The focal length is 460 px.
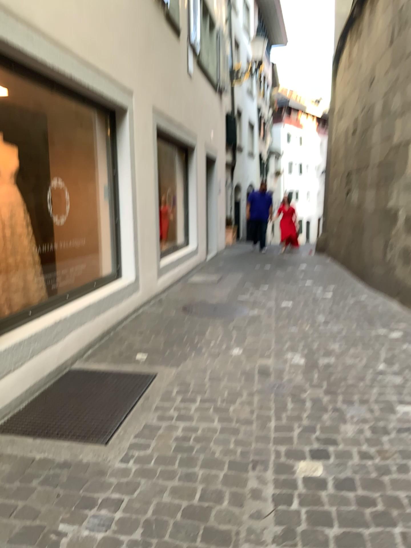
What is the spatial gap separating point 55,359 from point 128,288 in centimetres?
151

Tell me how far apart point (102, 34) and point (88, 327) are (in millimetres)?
2444

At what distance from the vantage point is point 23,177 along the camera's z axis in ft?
13.3

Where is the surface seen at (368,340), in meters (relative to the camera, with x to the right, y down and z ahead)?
(1.35, 0.60, 3.80)

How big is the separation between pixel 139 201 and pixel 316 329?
7.15 feet

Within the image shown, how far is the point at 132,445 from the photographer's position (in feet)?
7.56

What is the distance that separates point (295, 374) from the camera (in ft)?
10.4

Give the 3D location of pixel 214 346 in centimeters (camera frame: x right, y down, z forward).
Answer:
(8, 65, 380)

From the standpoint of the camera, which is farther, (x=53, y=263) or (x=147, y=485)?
(x=53, y=263)

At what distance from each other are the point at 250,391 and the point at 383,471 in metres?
1.02

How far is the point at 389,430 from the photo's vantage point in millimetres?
2348

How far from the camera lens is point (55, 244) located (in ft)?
11.4

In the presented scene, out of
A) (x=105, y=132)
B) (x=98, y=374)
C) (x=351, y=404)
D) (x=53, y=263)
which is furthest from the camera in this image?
(x=105, y=132)

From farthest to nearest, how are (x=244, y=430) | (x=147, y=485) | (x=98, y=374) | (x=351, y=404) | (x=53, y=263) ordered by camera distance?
1. (x=53, y=263)
2. (x=98, y=374)
3. (x=351, y=404)
4. (x=244, y=430)
5. (x=147, y=485)

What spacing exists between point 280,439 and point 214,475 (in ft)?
1.51

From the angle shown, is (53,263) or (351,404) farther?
(53,263)

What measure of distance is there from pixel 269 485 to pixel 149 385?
1.26 m

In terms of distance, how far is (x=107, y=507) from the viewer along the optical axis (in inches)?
72.0

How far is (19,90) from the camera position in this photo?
309cm

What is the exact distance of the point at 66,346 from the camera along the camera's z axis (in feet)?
10.8

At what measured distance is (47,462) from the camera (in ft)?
7.13

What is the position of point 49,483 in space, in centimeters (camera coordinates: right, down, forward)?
(-67, 94, 200)
